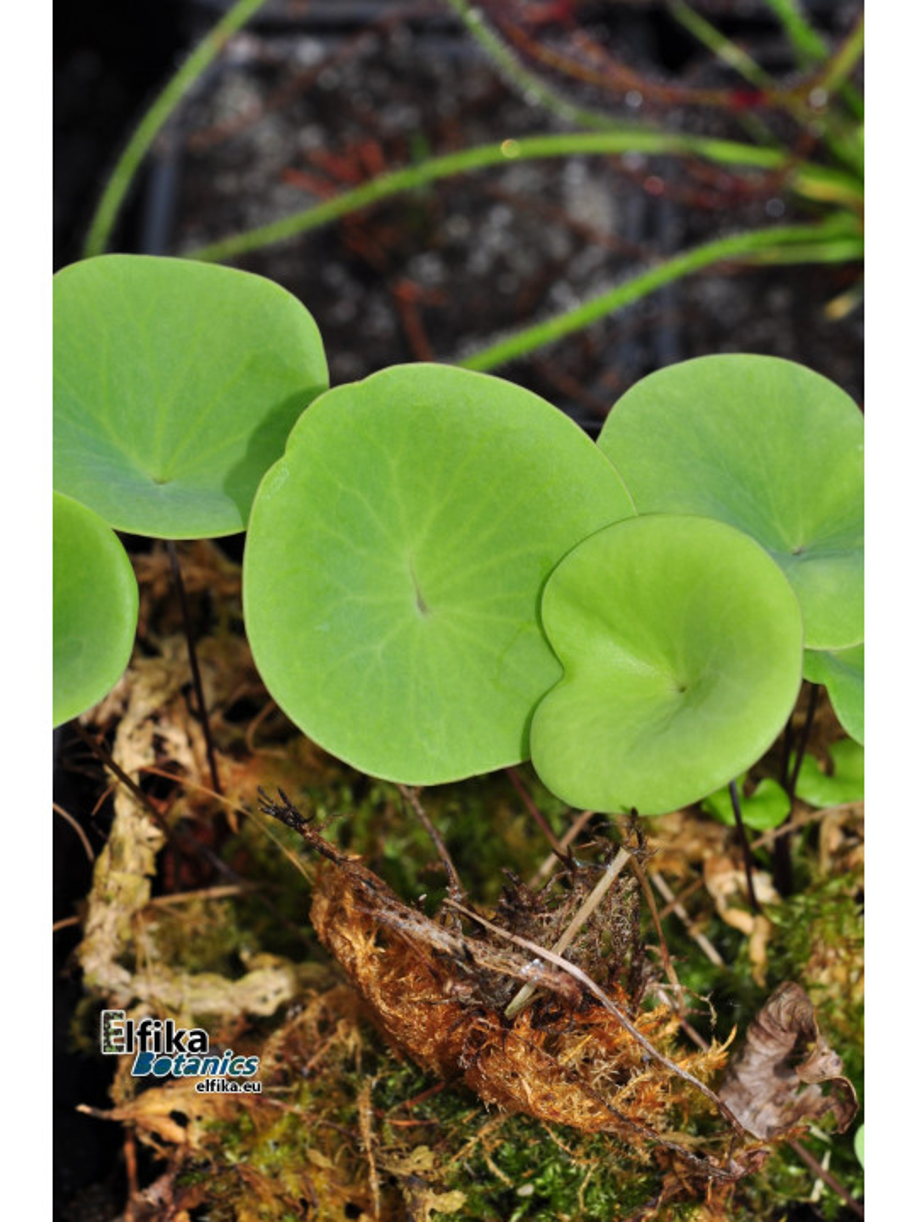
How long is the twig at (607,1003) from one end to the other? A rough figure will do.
Approximately 3 cm.
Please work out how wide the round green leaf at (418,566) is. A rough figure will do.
Approximately 4 cm.
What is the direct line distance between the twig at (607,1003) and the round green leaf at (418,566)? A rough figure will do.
Approximately 4 cm.
